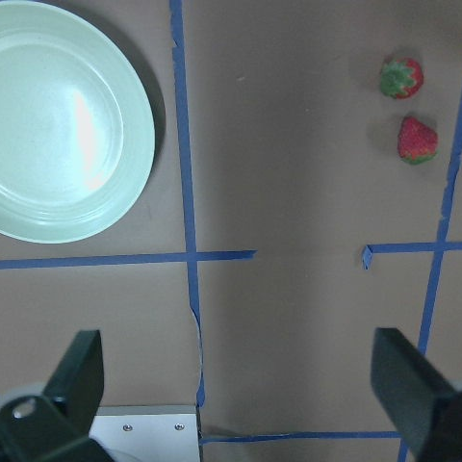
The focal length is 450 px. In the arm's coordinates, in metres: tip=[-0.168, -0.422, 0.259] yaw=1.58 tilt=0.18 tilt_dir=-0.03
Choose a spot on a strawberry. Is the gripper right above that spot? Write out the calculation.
Strawberry: at (400, 74)
Going straight down, the gripper lands at: (224, 162)
Gap right in the image: about 0.135 m
Gap up in the image: about 0.073 m
Image right, in the arm's axes = (cos(yaw), sin(yaw)) = (cos(1.58), sin(1.58)) = (-0.009, 1.000)
Image up, in the arm's axes = (-sin(yaw), cos(yaw)) = (-1.000, -0.009)
Move = gap right * image right + gap up * image up = 0.135 * (-0.009, 1.000) + 0.073 * (-1.000, -0.009) = (-0.074, 0.134) m
New position = tip + move = (-0.168, -0.422) + (-0.074, 0.134) = (-0.242, -0.288) m
Distance to move = sqrt((-0.074)^2 + 0.134^2) = 0.153 m
Lined up (within 0.02 m)? 0.153 >= 0.02, so no
